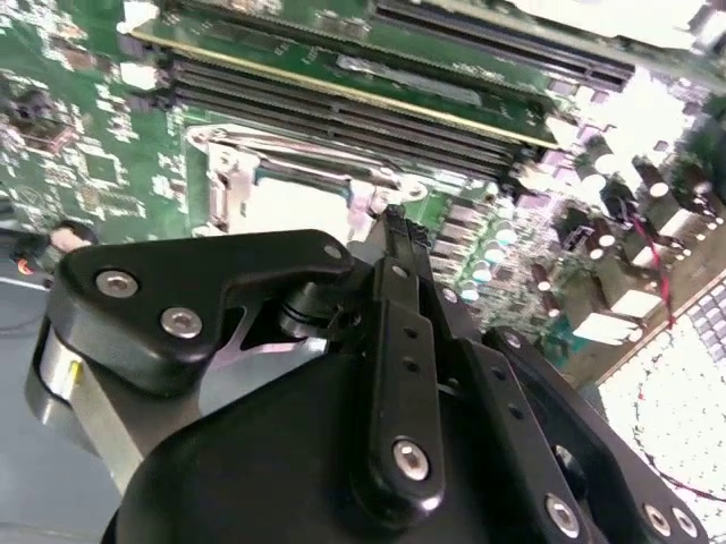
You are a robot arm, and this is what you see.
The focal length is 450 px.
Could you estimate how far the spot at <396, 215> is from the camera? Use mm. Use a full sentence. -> Measured from the camera, the spot at <396, 215> is 155 mm away.
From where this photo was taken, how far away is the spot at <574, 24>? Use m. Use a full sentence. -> In camera coordinates, the spot at <574, 24> has a depth of 0.084 m.
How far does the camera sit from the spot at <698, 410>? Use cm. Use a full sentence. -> The spot at <698, 410> is at a depth of 16.6 cm.
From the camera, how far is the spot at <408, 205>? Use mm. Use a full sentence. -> Looking through the camera, the spot at <408, 205> is about 202 mm away.
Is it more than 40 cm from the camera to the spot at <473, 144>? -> no
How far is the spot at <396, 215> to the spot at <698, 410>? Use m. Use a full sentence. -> The spot at <396, 215> and the spot at <698, 410> are 0.134 m apart.
